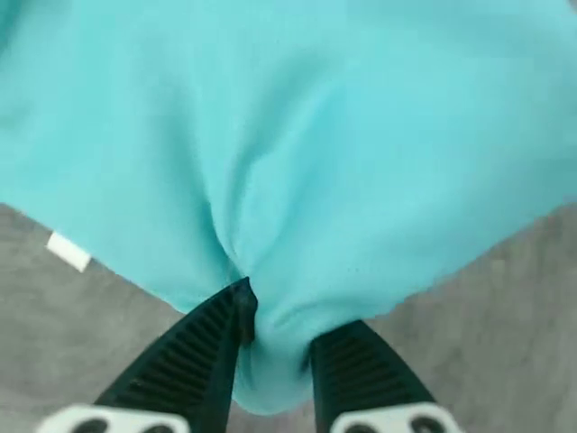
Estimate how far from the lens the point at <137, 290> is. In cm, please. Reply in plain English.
Maybe 17 centimeters.
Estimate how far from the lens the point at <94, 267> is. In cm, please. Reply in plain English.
Maybe 16 centimeters.
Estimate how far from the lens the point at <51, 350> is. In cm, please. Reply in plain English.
Maybe 19 centimeters.
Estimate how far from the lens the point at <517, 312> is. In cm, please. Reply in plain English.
Maybe 16 centimeters.
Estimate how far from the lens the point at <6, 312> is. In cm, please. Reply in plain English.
Maybe 18 centimeters.
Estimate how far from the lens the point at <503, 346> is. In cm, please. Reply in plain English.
Maybe 17 centimeters.
